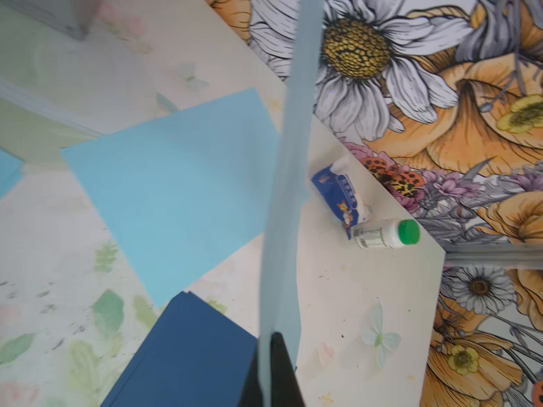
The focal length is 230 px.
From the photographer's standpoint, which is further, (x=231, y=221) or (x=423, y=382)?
(x=423, y=382)

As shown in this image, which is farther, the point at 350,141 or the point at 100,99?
the point at 350,141

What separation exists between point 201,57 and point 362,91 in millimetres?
272

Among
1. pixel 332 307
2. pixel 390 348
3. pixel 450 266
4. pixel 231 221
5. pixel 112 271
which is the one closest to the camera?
pixel 112 271

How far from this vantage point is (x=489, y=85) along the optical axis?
318 millimetres

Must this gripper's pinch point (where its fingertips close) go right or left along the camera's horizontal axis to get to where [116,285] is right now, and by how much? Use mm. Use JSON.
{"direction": "left", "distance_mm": 185}

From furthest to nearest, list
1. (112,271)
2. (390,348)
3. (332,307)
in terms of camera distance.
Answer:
1. (390,348)
2. (332,307)
3. (112,271)

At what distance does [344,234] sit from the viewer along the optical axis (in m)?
0.46

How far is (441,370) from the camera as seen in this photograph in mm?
512

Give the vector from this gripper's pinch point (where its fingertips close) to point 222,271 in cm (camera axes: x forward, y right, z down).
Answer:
(23.9, -7.2, 3.9)

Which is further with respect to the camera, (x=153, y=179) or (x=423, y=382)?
(x=423, y=382)

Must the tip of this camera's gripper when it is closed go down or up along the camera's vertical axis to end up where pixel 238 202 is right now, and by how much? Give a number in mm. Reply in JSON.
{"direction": "up", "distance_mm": 54}

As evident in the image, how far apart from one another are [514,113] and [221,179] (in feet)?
1.41

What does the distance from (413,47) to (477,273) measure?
1.759 feet

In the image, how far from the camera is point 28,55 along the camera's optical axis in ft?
0.87

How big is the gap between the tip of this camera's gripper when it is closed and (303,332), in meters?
0.33

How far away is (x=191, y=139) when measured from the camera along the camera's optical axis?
342 mm

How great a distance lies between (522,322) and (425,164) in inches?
14.04

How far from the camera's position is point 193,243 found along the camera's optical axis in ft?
1.04

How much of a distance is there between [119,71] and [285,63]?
0.26 m

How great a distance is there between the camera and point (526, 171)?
0.39 metres

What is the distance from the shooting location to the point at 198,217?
32.7cm

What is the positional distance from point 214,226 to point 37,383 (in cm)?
23.6

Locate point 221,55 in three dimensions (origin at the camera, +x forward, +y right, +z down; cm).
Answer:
(39.1, -8.5, -23.0)

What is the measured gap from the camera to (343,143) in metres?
0.51

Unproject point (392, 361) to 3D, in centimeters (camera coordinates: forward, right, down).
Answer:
(47.6, 25.6, 31.4)

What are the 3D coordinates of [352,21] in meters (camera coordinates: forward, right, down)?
(0.325, 0.111, -0.234)
